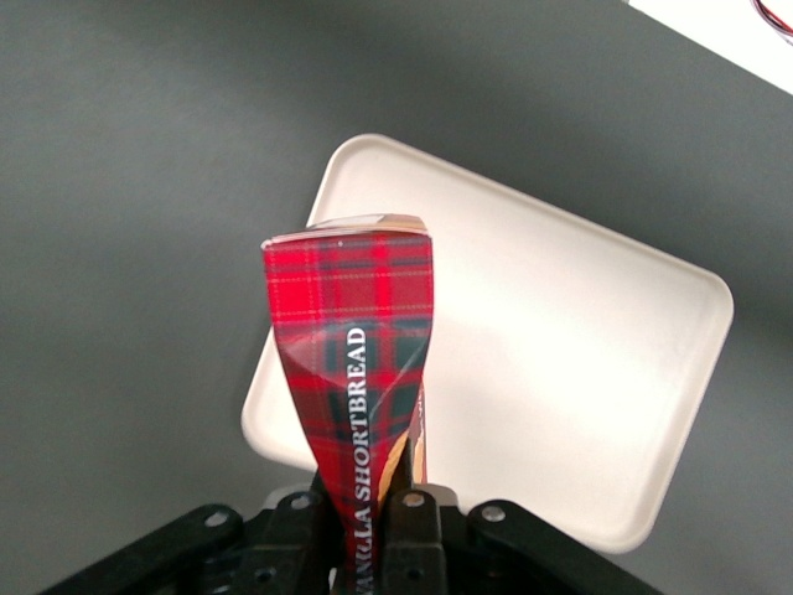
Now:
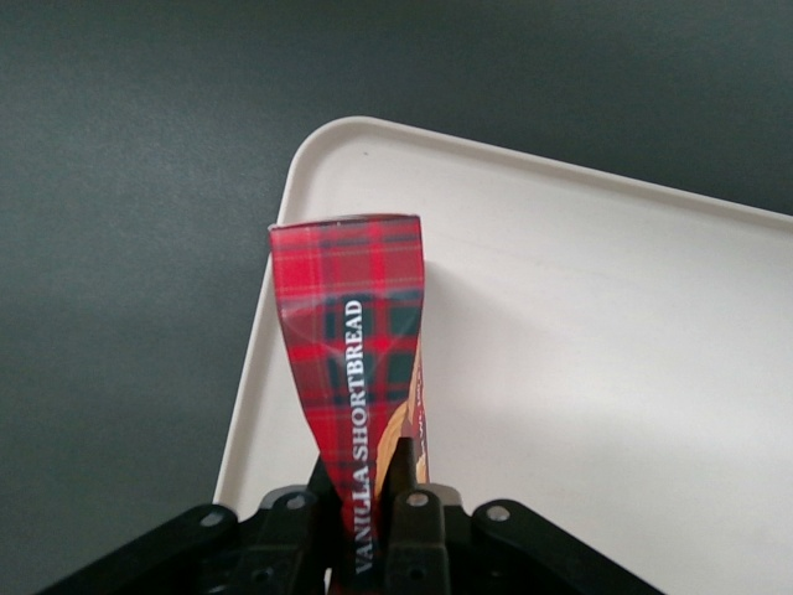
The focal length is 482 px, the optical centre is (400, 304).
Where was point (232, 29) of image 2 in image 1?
[296, 58]
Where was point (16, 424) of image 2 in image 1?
[125, 303]
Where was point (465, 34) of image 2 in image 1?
[447, 88]
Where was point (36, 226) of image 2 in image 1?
[148, 172]
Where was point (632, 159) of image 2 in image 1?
[537, 185]
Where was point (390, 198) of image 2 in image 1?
[387, 189]
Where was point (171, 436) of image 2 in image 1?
[228, 322]
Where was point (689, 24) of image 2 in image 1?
[584, 106]
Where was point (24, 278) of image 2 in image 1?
[137, 207]
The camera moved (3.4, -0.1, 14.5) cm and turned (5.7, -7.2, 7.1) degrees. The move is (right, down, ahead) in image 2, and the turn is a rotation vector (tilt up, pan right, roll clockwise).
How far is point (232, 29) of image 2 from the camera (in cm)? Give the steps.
Same point in image 1: (296, 58)
Lens distortion: small
Without the rotation = (296, 58) rotated by (-5.7, 7.2, -7.1) degrees = (336, 130)
Disparity in x = 336 - 232 = 104 px
Pixels from centre = 336 - 400 = -64 px
Depth = (focal length * move right - pixels from centre * move ahead) / disparity = (482 * 3.4 - (-64) * 14.5) / 104 = (1638.8 - (-928)) / 104 = 2566.8 / 104 = 24.7 cm
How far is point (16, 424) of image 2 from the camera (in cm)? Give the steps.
Same point in image 1: (125, 303)
Lens distortion: small
Without the rotation = (125, 303) rotated by (-5.7, 7.2, -7.1) degrees = (203, 378)
Disparity in x = 203 - 16 = 187 px
Pixels from centre = 203 - 400 = -197 px
Depth = (focal length * move right - pixels from centre * move ahead) / disparity = (482 * 3.4 - (-197) * 14.5) / 187 = (1638.8 - (-2856.5)) / 187 = 4495.3 / 187 = 24.0 cm
